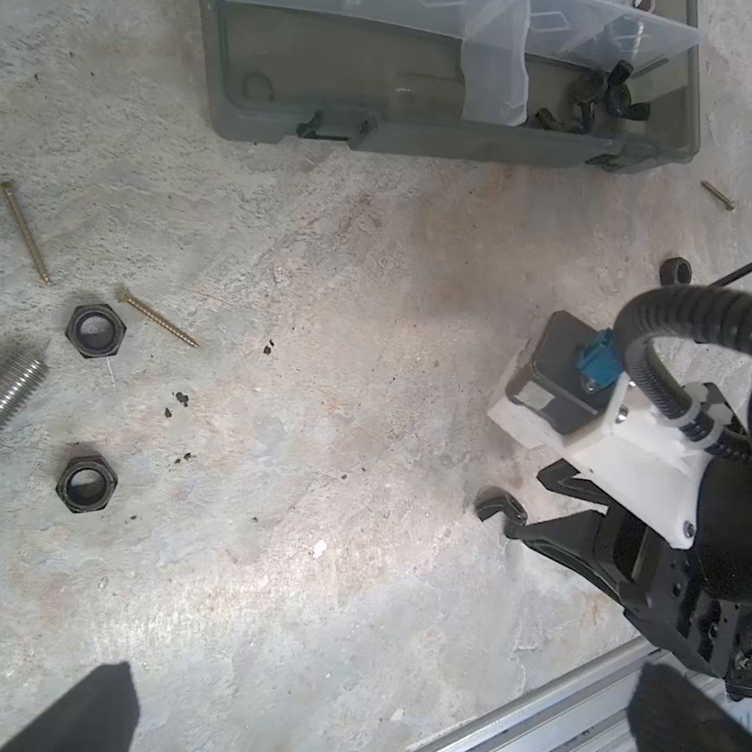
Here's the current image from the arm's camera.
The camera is 26 centimetres above the table.
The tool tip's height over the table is 18 centimetres.
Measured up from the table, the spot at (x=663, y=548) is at 13 centimetres.
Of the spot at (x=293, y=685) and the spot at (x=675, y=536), the spot at (x=675, y=536) is higher.
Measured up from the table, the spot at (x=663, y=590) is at 13 centimetres.
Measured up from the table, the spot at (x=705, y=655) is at 14 centimetres.
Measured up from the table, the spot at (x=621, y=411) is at 13 centimetres.
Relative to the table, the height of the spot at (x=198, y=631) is 0 centimetres.
